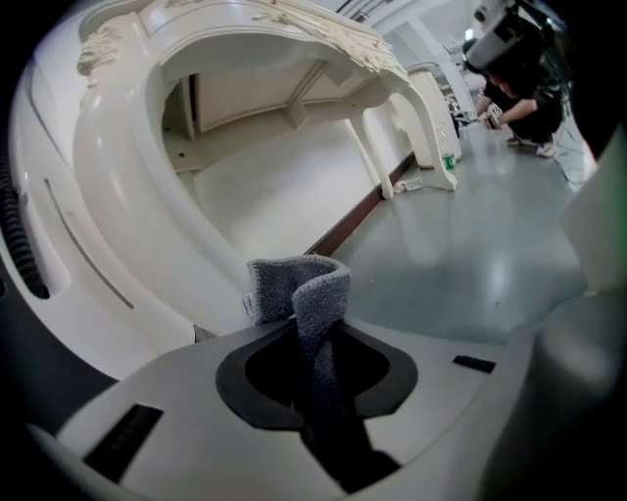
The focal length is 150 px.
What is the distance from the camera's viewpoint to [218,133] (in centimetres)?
31.4

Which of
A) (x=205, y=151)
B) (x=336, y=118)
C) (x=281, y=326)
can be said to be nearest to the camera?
(x=281, y=326)

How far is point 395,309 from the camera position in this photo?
13.21 inches

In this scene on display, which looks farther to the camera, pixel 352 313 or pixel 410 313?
pixel 352 313

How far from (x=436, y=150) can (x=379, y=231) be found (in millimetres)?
484

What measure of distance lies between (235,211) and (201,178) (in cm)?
15.4

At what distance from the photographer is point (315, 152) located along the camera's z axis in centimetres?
61.6

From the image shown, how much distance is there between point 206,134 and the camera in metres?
0.29

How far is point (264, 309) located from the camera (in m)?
0.10

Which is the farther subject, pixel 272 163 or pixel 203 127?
pixel 272 163

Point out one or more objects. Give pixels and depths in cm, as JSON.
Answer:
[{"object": "small grey cloth", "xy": [294, 284], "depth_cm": 11.2}]

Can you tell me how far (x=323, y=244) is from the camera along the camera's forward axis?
2.219 feet

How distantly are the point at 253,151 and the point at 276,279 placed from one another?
544mm

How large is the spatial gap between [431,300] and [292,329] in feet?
1.22

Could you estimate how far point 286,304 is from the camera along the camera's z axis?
0.11 meters

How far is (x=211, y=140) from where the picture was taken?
0.31 meters

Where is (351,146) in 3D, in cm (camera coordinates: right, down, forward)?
(22.6, -59.1, 74.8)

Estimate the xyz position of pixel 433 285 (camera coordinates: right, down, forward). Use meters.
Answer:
(0.317, 0.099, 0.318)
